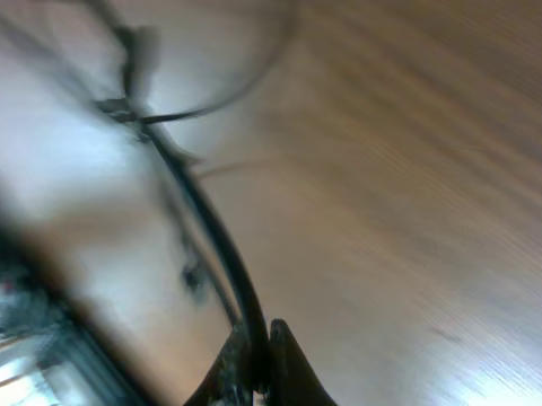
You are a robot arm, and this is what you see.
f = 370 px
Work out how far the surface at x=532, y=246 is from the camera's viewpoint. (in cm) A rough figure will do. 18 centimeters.
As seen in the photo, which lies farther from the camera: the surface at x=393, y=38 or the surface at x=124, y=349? The surface at x=124, y=349.
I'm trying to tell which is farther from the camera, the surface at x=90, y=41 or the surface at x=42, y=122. The surface at x=42, y=122.
